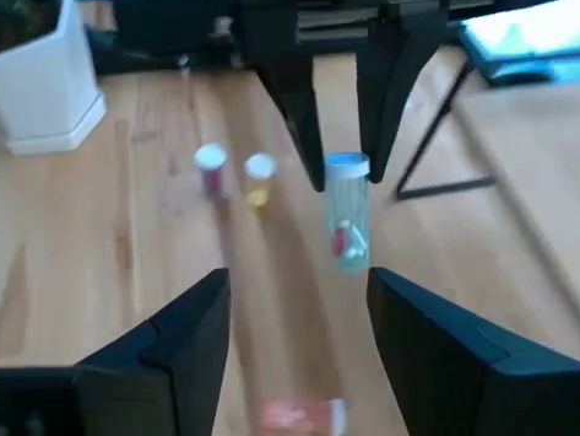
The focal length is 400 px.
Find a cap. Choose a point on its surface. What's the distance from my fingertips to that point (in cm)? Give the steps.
Where the fingertips would meet: pixel (305, 283), depth ≈ 10.9 cm
Cap: pixel (346, 163), depth ≈ 18.7 cm
Forward = object depth - fingertip depth = 18.7 - 10.9 = 7.8 cm
Right of the fingertips ≈ 2.7 cm
Down from the fingertips ≈ -4.3 cm
Distance = √(forward² + right² + down²) = √(7.8² + 2.7² + (-4.3)²) = 9.3 cm
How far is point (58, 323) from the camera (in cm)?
35.6
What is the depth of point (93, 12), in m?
0.597
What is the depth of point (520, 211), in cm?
27.5
